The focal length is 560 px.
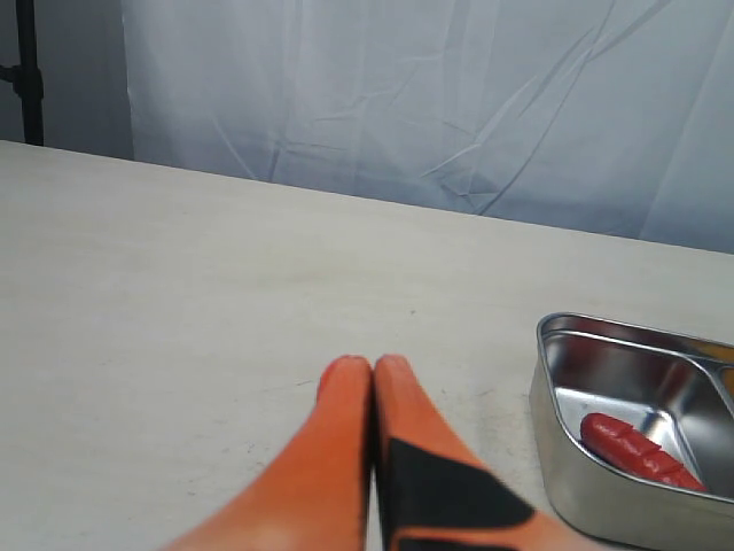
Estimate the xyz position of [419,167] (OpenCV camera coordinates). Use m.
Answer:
(0.072, -0.110, 0.747)

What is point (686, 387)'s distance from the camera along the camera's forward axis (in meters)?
0.416

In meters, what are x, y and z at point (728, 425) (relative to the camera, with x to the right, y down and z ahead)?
(0.239, 0.115, 0.375)

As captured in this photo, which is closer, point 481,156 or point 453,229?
point 453,229

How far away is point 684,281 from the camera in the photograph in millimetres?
641

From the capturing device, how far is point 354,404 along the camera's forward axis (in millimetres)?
93

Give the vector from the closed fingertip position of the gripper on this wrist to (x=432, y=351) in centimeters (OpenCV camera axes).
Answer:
(5.3, 4.9, 33.3)

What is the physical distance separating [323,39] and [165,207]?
274mm

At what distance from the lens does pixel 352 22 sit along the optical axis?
0.664m

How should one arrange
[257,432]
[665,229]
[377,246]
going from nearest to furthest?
[257,432], [377,246], [665,229]

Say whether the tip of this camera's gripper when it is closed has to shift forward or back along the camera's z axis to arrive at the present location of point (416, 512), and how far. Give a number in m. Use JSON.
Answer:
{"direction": "back", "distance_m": 0.055}

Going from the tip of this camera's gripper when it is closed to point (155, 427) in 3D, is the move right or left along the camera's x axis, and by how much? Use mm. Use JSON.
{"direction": "left", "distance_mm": 128}

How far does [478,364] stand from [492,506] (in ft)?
1.291

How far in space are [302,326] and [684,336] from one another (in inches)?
11.16

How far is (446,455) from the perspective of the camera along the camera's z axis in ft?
0.260

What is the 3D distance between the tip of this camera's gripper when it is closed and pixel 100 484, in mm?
252

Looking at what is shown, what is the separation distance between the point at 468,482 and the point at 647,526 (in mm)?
302

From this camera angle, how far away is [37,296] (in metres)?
0.430

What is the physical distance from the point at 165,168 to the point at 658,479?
0.576 m

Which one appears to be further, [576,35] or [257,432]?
[576,35]

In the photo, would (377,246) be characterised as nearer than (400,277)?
No

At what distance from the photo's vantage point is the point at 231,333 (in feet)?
1.411

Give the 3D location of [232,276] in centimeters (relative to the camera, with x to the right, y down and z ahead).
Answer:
(-11.7, 2.3, 49.7)

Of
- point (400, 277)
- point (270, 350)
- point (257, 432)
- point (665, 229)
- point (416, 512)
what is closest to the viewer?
point (416, 512)

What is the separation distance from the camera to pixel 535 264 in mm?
616

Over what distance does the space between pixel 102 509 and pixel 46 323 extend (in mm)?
167

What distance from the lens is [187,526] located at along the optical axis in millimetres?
294
